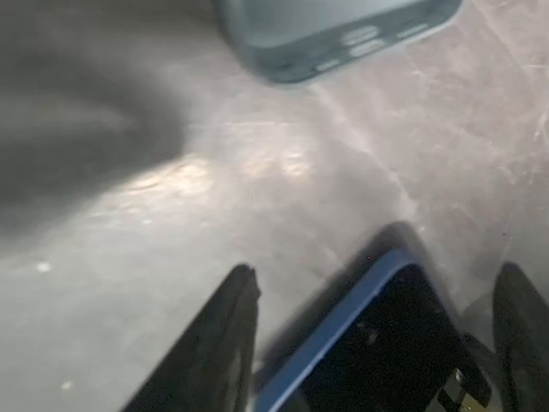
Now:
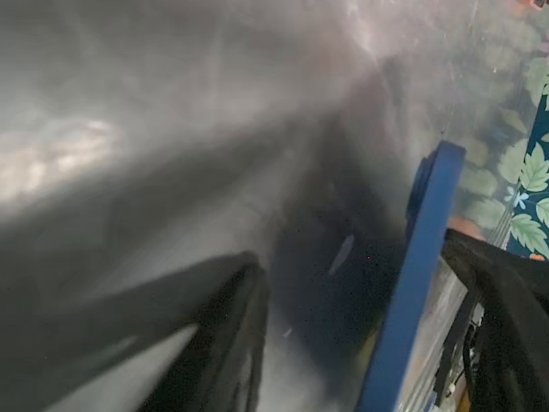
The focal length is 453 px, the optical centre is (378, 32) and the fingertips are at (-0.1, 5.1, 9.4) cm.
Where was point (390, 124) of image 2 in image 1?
[408, 215]
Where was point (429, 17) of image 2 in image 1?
[457, 126]
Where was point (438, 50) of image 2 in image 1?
[480, 155]
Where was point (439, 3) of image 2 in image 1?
[473, 113]
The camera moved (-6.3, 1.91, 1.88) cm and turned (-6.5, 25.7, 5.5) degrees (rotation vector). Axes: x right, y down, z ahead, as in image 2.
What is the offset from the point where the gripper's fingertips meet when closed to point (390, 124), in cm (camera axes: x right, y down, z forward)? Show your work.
Match in image 1: (408, 215)
Lens distortion: small
Corrected for the turn = (408, 215) rotated by (6.5, -25.7, -5.5) degrees = (215, 173)
Parallax in x = 215 - 390 = -175 px
Pixels from centre = 215 - 378 = -163 px
Depth = (focal length · move right - pixels from centre · move ahead) / parallax = (453 · (-6.3) - (-163) · 1.88) / (-175) = (-2853.9 - (-306.44)) / (-175) = -2547.46 / (-175) = 14.6 cm
Right of the camera = (x - centre x) · depth / focal length = (390 - 378) · 14.6 / 453 = 0.4 cm
Down from the camera = (y - centre y) · depth / focal length = (124 - 32) · 14.6 / 453 = 3.0 cm
From the fingertips = (right, down, depth) - fingertips = (0.4, 3.0, 14.6) - (-0.1, 5.1, 9.4) = (0.5, -2.1, 5.2) cm
Between the fingers? no
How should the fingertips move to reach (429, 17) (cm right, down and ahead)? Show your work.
Match in image 1: (457, 126)
Lens distortion: small
Corrected for the turn = (457, 126) rotated by (6.5, -25.7, -5.5) degrees = (257, 76)
Parallax in x = 257 - 429 = -172 px
Pixels from centre = 257 - 378 = -121 px
Depth = (focal length · move right - pixels from centre · move ahead) / parallax = (453 · (-6.3) - (-121) · 1.88) / (-172) = (-2853.9 - (-227.48)) / (-172) = -2626.42 / (-172) = 15.3 cm
Right of the camera = (x - centre x) · depth / focal length = (429 - 378) · 15.3 / 453 = 1.7 cm
Down from the camera = (y - centre y) · depth / focal length = (17 - 32) · 15.3 / 453 = -0.5 cm
From the fingertips = (right, down, depth) - fingertips = (1.7, -0.5, 15.3) - (-0.1, 5.1, 9.4) = (1.8, -5.6, 5.9) cm
Between the fingers? no
